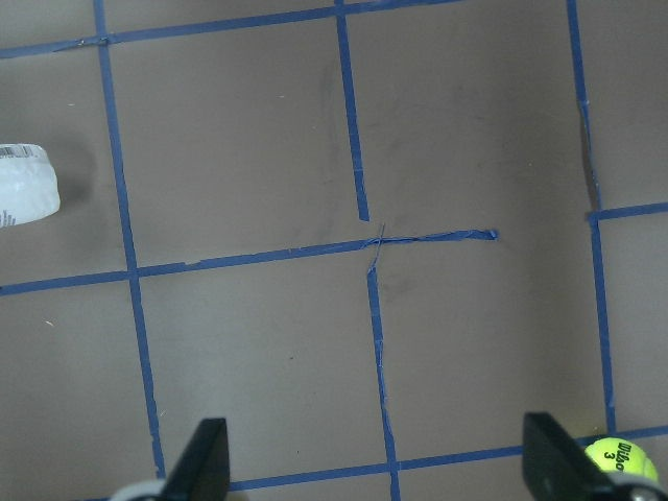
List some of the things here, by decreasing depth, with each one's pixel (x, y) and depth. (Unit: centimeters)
1. yellow-green tennis ball: [611, 454]; 47.9 cm
2. white plastic bottle: [28, 181]; 42.8 cm

